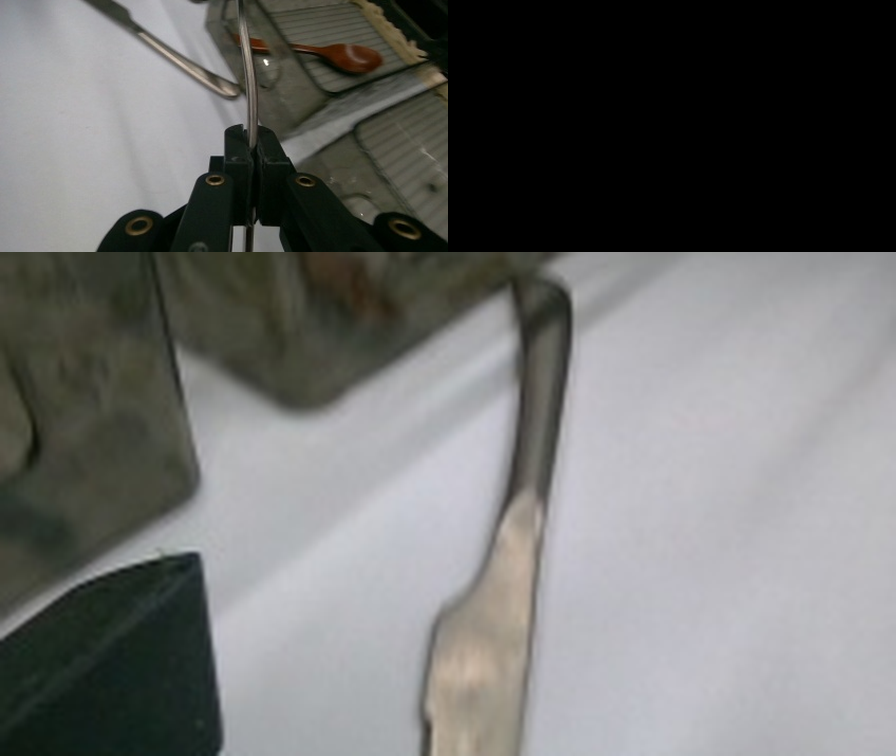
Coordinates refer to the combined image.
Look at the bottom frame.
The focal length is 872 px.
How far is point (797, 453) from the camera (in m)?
0.242
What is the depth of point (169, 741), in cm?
7.9
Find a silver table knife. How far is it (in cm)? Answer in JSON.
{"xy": [486, 710], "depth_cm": 17.4}
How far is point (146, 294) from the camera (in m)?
0.169
